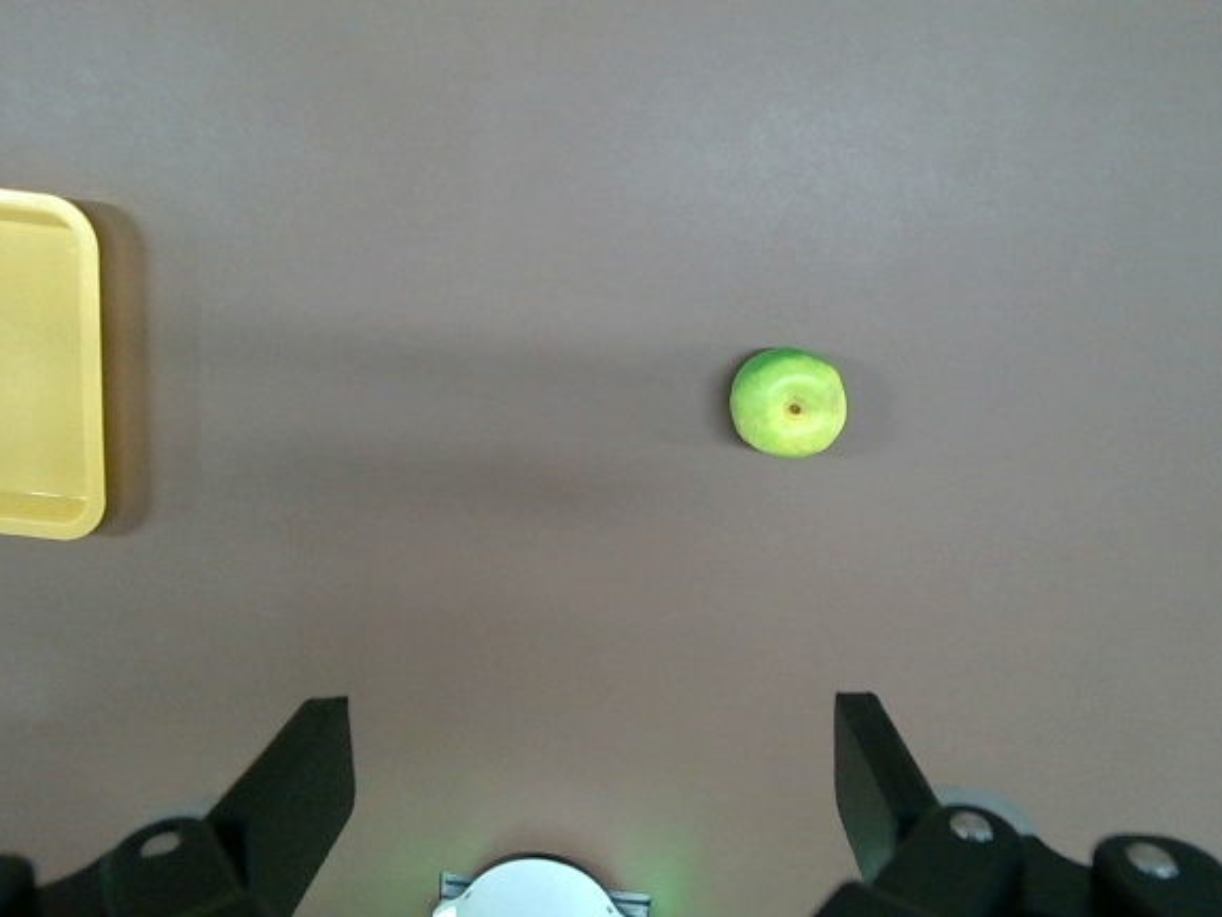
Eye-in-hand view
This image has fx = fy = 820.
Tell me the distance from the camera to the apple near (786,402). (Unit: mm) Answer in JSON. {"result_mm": 562}
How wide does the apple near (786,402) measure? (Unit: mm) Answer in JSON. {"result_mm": 79}
